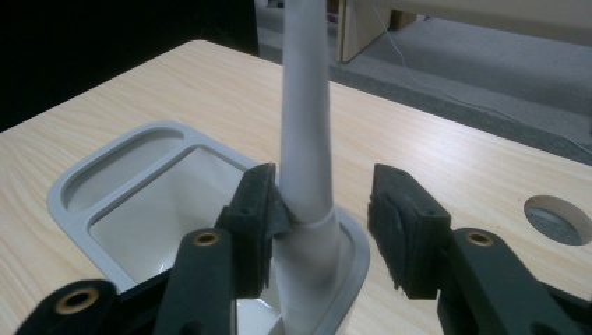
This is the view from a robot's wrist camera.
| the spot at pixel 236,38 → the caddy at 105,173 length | 1245 mm |
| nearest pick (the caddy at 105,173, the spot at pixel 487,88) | the caddy at 105,173 |
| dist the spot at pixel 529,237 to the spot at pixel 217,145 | 249 mm |
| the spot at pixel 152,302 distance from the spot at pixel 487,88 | 1841 mm |
